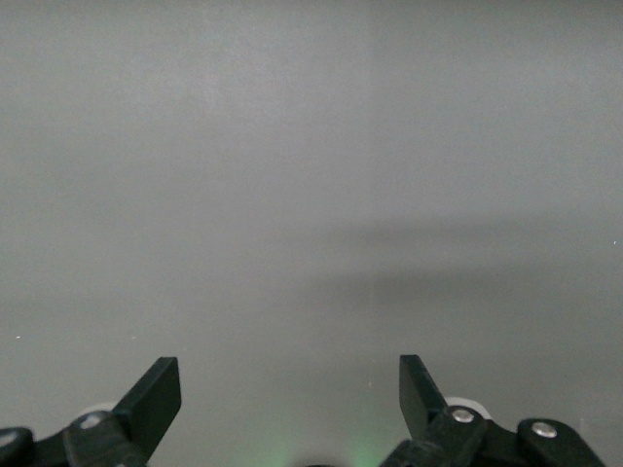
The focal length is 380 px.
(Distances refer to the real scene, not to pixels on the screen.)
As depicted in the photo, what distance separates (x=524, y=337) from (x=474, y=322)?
0.282 feet

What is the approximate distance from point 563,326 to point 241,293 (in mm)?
506

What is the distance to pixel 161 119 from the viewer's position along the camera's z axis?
514 mm

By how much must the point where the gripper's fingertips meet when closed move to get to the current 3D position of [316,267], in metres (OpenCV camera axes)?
(0.014, -0.018, 0.402)

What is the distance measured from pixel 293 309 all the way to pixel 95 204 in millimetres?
329

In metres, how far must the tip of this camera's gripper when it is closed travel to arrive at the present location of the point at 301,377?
0.481

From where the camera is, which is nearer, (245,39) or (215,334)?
(245,39)

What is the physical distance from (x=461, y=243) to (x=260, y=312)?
32.2 cm

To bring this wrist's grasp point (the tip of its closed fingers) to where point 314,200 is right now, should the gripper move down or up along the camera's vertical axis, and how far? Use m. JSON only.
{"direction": "up", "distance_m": 0.115}

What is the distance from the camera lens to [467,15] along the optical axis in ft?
1.572

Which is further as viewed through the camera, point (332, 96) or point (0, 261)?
point (0, 261)

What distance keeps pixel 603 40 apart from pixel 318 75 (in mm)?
370

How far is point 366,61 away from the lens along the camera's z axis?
494 mm

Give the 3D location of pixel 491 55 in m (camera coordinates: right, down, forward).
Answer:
(0.232, -0.239, 0.491)

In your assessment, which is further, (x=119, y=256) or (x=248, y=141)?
(x=119, y=256)

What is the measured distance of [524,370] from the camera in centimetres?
60.9

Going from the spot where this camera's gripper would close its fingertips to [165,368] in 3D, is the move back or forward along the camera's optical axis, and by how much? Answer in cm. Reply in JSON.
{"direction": "back", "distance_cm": 2.5}

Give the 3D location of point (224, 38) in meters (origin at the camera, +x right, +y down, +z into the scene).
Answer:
(-0.117, -0.260, 0.488)

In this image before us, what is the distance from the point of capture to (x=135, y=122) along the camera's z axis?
51.5 cm

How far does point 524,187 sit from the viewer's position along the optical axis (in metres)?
0.535

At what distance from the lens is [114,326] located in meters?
0.594

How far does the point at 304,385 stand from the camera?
61.9 centimetres

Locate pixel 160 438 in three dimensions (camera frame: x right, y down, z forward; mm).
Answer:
(-54, 70, 131)

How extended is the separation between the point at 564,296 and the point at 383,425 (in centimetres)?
35.8

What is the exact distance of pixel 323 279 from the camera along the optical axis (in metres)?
0.572
